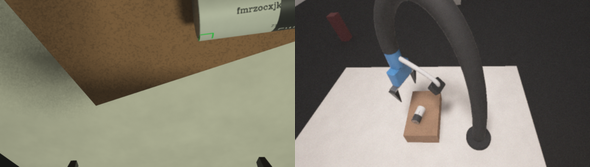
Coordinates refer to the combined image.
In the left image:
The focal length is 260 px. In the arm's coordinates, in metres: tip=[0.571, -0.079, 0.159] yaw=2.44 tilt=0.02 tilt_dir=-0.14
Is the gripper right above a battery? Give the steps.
Battery: at (241, 17)
Going straight down, the gripper lands at: (162, 70)
Gap right in the picture: about 0.033 m
Gap up in the picture: about 0.060 m
Picture right, in the arm's axes = (cos(yaw), sin(yaw)) = (cos(2.44), sin(2.44)) = (-0.764, 0.645)
Picture up, in the arm's axes = (-sin(yaw), cos(yaw)) = (-0.645, -0.764)
Move = gap right * picture right + gap up * picture up = 0.033 * (-0.764, 0.645) + 0.060 * (-0.645, -0.764) = (-0.064, -0.025) m
Goal = tip + move = (0.571, -0.079) + (-0.064, -0.025) = (0.507, -0.104) m
Length of the move = sqrt((-0.064)^2 + (-0.025)^2) = 0.069 m
Lined up (within 0.02 m)? 0.069 >= 0.02, so no
